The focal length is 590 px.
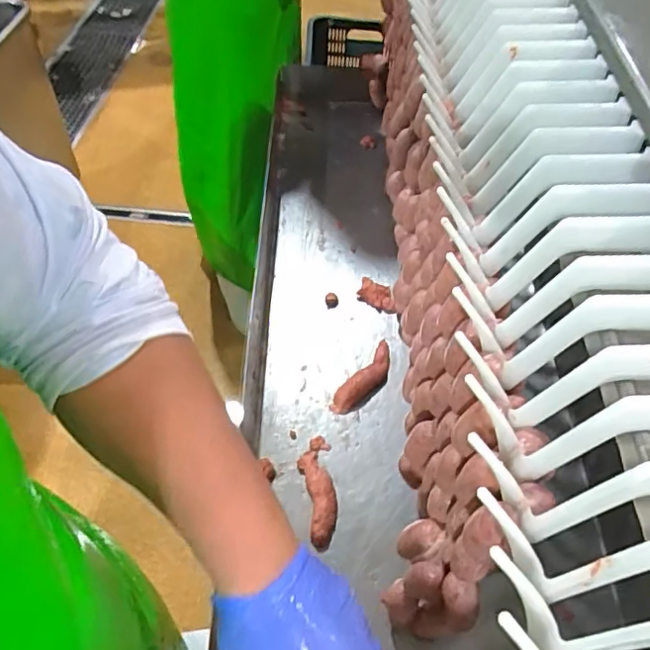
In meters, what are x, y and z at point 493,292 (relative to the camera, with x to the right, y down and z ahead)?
(0.144, -0.028, 0.492)

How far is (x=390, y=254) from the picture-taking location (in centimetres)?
90.9

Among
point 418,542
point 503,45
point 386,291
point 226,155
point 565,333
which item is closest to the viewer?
point 565,333

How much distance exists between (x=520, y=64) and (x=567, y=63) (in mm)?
47

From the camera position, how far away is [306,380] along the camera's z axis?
778 millimetres

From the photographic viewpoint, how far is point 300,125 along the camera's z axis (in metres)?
1.086

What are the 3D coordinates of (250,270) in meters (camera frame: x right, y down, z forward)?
(-0.183, -0.137, 1.484)

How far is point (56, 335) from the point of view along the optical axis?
347 millimetres

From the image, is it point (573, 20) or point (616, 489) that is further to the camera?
point (573, 20)

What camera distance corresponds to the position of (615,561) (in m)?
0.315

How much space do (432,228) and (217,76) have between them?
2.473ft

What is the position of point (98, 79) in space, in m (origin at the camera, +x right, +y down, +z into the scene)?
(-0.889, -0.971, 2.367)

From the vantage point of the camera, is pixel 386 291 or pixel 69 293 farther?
pixel 386 291

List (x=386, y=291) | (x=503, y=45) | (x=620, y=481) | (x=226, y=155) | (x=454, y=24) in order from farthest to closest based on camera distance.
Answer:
(x=226, y=155) → (x=386, y=291) → (x=454, y=24) → (x=503, y=45) → (x=620, y=481)

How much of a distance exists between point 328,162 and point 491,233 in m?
0.635

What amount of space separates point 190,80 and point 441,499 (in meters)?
1.028

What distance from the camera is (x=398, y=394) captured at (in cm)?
76.6

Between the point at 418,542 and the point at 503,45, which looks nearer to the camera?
the point at 418,542

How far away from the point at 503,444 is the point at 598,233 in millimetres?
176

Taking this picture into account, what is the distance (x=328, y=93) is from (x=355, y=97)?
0.173 feet

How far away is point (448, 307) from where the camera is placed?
51.9 cm

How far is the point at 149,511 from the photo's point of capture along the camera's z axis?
127.9 centimetres

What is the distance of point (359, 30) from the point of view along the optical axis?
171.0 centimetres
